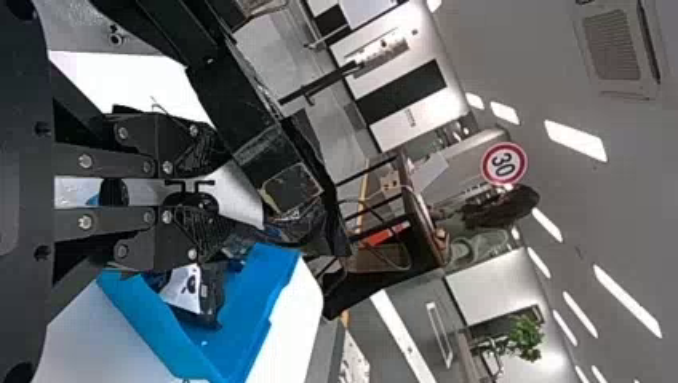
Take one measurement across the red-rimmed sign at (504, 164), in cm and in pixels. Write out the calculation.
True size ≈ 40.7 cm
Edge pixels: (482, 164), (526, 164)
Size in the image = 526 - 482 = 44 px
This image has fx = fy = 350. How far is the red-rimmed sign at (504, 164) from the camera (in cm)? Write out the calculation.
Depth = focal length · true size / size in the image = 350 · 40.7 / 44 = 323.8 cm
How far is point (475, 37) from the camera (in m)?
5.135
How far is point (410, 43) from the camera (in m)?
6.732
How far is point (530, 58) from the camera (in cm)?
388.9
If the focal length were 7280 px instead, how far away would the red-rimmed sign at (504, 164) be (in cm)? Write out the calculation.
Depth = focal length · true size / size in the image = 7280 · 40.7 / 44 = 6734.0 cm
